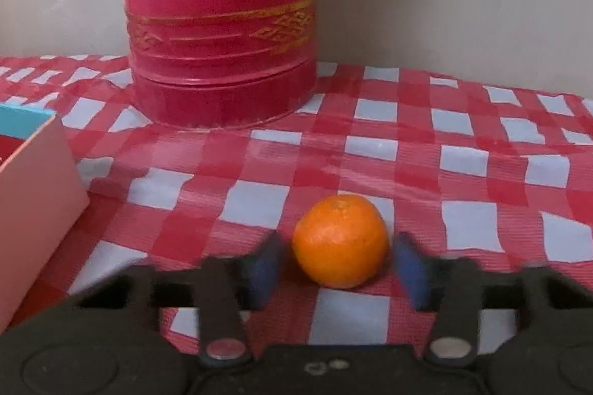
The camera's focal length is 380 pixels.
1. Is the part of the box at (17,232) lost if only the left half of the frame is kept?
No.
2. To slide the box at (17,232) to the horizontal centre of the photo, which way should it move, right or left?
Right.
